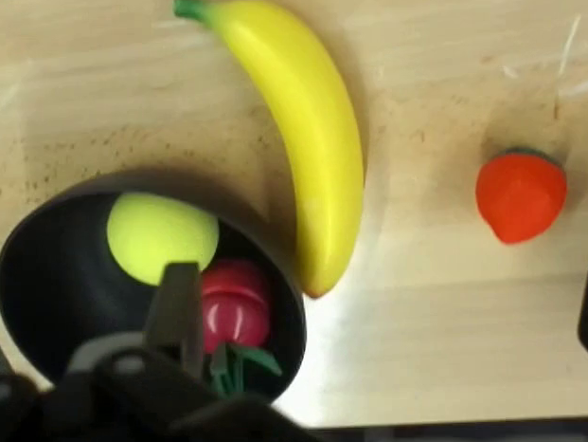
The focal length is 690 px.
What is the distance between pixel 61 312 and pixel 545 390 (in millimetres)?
300

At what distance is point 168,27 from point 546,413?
12.67 inches

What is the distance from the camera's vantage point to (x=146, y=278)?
39.3 cm

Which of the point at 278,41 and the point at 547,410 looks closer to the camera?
the point at 278,41

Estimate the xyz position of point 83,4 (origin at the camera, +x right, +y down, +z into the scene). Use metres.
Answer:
(-0.107, -0.109, 0.361)

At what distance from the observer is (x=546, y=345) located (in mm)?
411

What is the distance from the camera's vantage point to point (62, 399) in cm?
10.4

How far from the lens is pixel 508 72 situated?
1.119 feet

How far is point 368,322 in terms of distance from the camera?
0.426 metres

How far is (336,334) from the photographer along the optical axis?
43.3 cm

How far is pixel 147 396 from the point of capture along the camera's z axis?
0.099 metres

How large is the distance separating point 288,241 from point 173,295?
0.270 meters

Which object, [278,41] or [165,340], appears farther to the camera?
[278,41]

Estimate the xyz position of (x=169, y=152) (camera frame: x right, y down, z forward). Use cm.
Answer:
(-6.9, -3.8, 39.2)

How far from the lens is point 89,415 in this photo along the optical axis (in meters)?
0.101

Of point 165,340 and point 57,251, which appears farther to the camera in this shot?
point 57,251

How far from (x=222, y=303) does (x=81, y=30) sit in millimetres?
162

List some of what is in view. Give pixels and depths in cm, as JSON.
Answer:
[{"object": "small red fruit", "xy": [521, 195], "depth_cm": 33.3}, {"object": "banana", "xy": [323, 148], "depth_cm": 33.6}]
